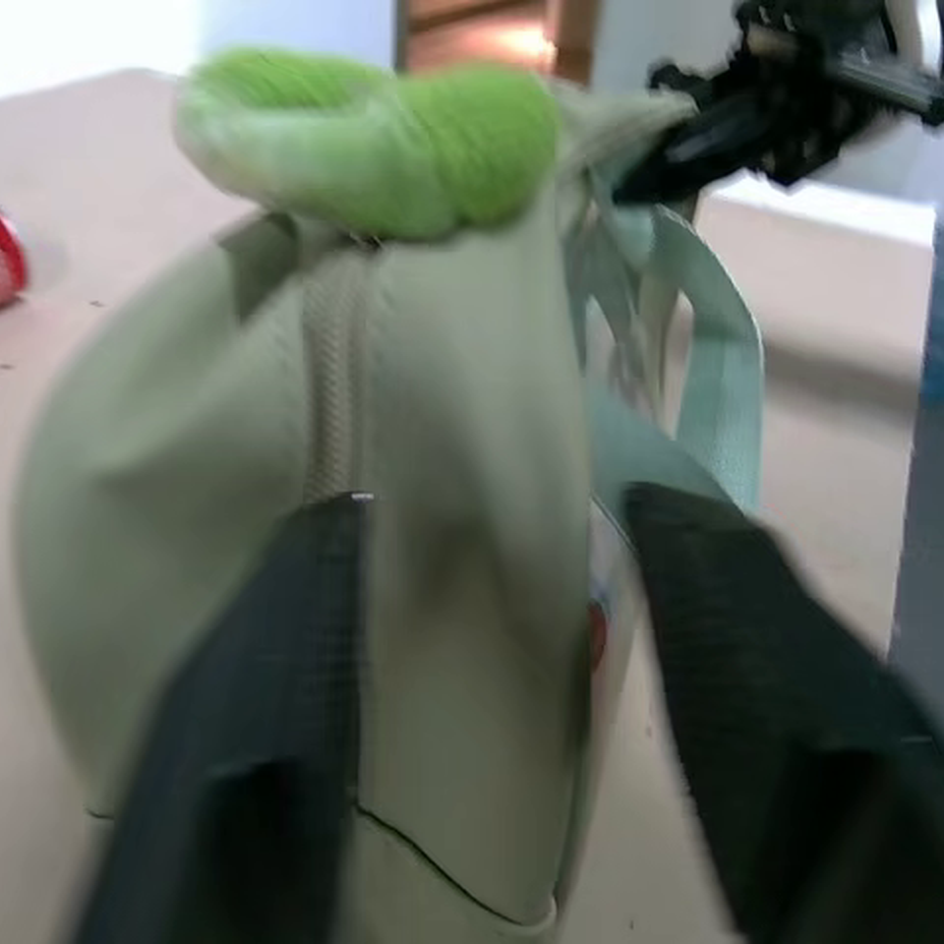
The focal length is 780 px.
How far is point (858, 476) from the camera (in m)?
0.334
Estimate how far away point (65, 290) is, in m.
0.417
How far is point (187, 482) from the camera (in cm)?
11.9
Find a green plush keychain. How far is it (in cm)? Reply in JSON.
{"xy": [386, 156], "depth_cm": 12.0}
